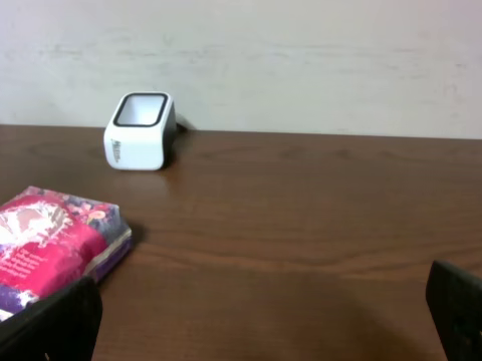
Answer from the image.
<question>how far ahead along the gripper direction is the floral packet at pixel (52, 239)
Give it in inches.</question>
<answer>6.2 inches</answer>
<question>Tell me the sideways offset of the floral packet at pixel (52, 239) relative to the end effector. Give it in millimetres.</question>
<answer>Left: 173 millimetres</answer>
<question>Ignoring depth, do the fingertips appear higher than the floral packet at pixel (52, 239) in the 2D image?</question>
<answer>No</answer>
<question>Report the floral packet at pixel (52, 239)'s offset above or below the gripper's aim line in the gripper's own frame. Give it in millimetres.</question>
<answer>Down: 90 millimetres</answer>
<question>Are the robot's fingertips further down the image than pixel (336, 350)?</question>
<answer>No</answer>
